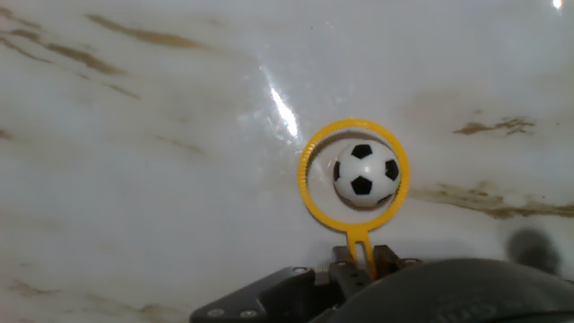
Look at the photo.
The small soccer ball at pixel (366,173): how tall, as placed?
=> I'd say 1.3 inches.
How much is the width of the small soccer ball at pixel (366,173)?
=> Approximately 1.3 inches.
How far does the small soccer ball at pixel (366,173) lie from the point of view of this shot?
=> Maybe 8.0 inches.
